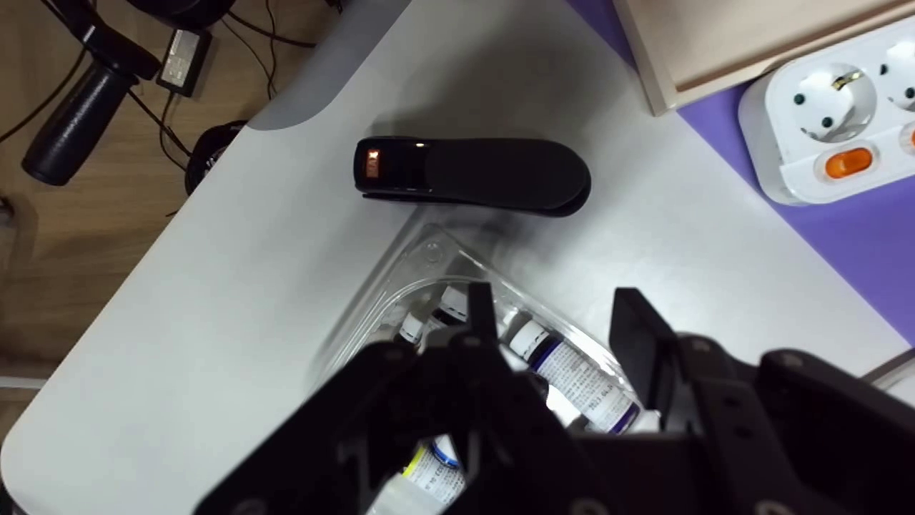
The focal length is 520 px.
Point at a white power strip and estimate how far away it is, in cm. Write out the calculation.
Position in the image: (827, 109)
Opposite edges: (820, 51), (866, 189)
Size in the image = sqrt((866 - 820)^2 + (189 - 51)^2) = 145 px
Actual size: about 7.3 cm
Depth = focal length * actual size / size in the image = 520 * 7.3 / 145 = 26.2 cm
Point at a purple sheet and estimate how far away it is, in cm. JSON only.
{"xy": [859, 229], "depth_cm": 30.0}
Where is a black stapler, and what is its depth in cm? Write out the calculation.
Position in the image: (525, 176)
Opposite edges: (354, 159), (591, 182)
Size in the image = sqrt((591 - 354)^2 + (182 - 159)^2) = 238 px
Actual size: about 12.8 cm
Depth = focal length * actual size / size in the image = 520 * 12.8 / 238 = 28.0 cm
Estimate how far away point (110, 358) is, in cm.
35.9
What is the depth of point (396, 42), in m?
0.322
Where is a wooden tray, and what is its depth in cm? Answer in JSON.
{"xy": [710, 43], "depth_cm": 29.8}
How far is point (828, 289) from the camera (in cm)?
30.4
